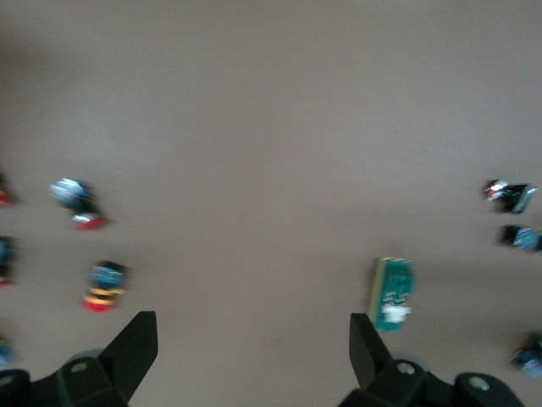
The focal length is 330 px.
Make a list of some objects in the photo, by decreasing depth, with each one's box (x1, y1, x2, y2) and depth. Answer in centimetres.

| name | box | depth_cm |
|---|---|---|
| small toy figurine | [503, 225, 542, 252] | 56.5 |
| small toy figurine | [484, 180, 538, 214] | 55.3 |
| small toy figurine | [368, 258, 415, 331] | 54.1 |
| small toy figurine | [0, 237, 14, 287] | 51.9 |
| small toy figurine | [83, 261, 126, 312] | 51.2 |
| small toy figurine | [0, 170, 13, 206] | 50.0 |
| small toy figurine | [51, 178, 107, 231] | 49.8 |

